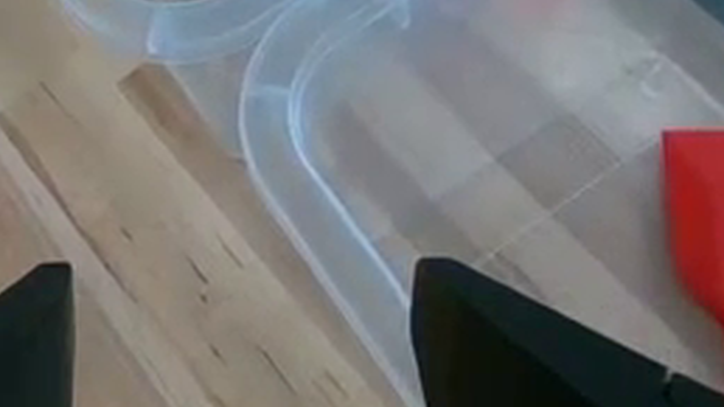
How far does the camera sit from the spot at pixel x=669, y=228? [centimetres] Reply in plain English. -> 33.7 cm or so.
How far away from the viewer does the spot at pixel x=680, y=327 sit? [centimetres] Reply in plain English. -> The camera is 33.0 cm from the spot at pixel x=680, y=327.
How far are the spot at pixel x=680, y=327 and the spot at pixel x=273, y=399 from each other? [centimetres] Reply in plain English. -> It comes to 13.6 cm.
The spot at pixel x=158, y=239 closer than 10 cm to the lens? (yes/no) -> No
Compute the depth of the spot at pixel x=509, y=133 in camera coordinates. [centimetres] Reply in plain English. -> Somewhere near 34.9 cm.
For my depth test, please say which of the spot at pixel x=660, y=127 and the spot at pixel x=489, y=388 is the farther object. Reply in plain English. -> The more distant is the spot at pixel x=660, y=127.
